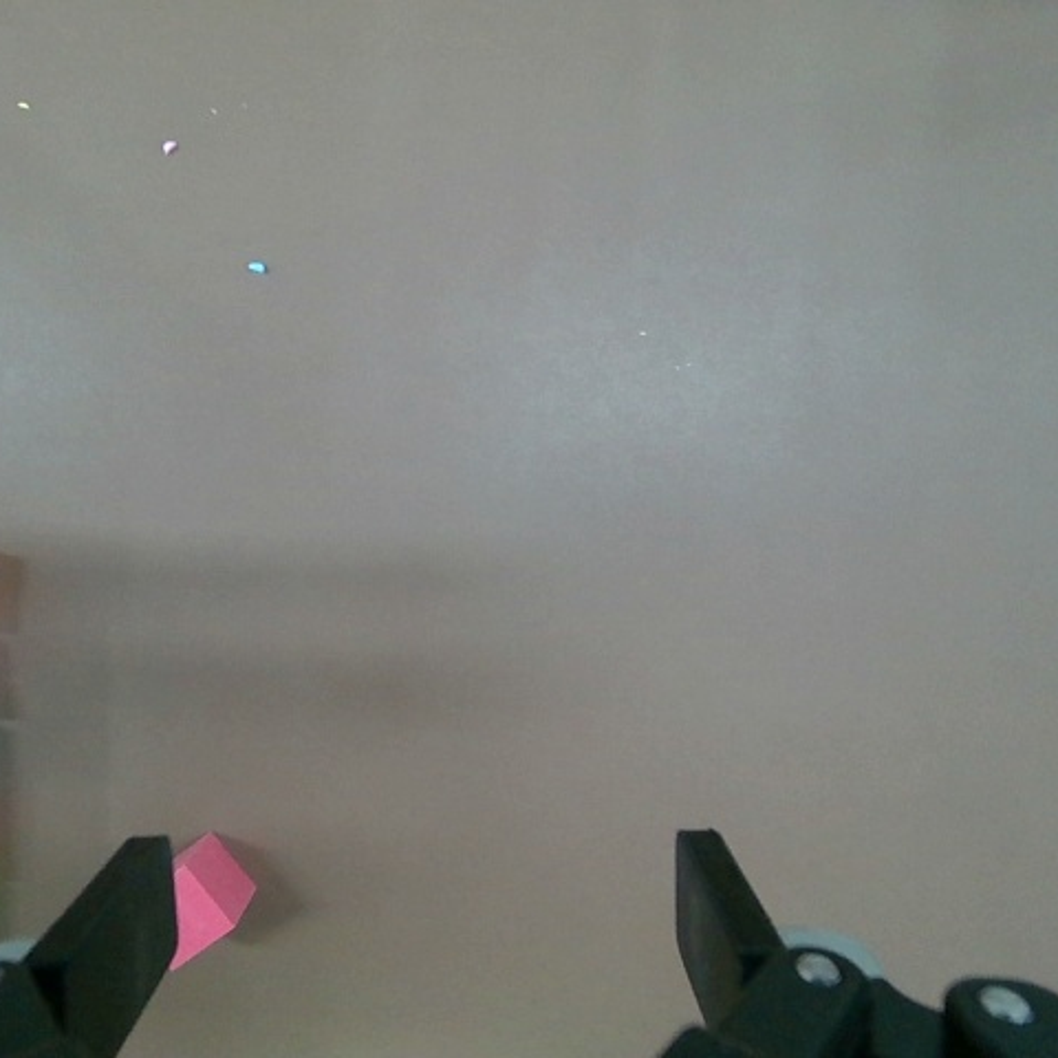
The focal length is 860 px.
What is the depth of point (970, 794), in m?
0.65
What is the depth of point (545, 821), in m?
0.66
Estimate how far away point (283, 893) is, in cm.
67.4
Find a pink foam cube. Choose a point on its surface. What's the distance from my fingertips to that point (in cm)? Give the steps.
Where the fingertips would meet: at (427, 843), depth ~ 16.4 cm
Pink foam cube: at (217, 891), depth ~ 62.4 cm
Forward = object depth - fingertip depth = 62.4 - 16.4 = 46.0 cm
Right of the fingertips ~ -18.5 cm
Down from the fingertips ~ 20.4 cm
Straight-line distance = sqrt(forward**2 + right**2 + down**2) = sqrt(46.0**2 + (-18.5)**2 + 20.4**2) = 53.6 cm
